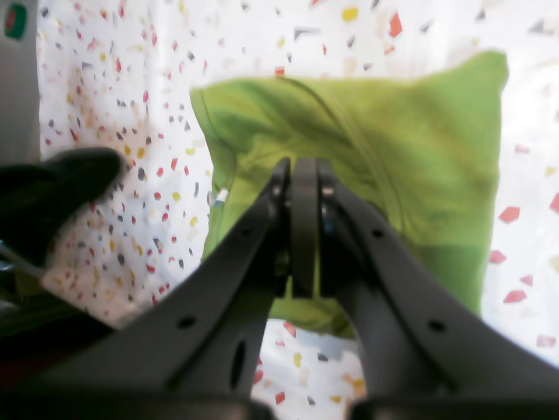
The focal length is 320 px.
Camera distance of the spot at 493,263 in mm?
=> 171
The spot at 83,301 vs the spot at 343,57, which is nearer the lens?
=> spot at 343,57
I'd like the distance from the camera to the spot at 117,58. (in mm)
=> 371
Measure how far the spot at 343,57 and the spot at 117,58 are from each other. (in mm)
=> 279
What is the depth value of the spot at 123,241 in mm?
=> 390
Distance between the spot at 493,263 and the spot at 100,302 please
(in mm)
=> 429
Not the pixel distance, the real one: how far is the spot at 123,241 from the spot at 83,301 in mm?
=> 117
